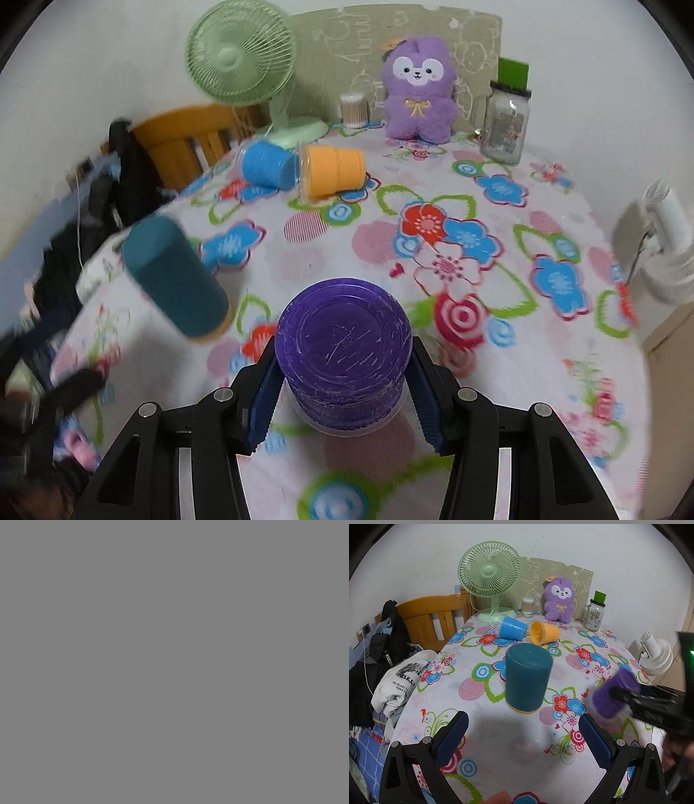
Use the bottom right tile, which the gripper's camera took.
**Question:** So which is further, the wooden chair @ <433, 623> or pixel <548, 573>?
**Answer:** the wooden chair @ <433, 623>

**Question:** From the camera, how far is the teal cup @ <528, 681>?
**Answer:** 16.5 cm

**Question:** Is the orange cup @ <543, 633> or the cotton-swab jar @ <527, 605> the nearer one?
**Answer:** the orange cup

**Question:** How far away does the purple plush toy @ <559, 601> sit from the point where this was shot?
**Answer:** 48.4 cm

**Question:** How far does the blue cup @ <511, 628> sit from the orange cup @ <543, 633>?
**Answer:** 8.9 cm

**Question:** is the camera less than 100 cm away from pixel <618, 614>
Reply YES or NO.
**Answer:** YES

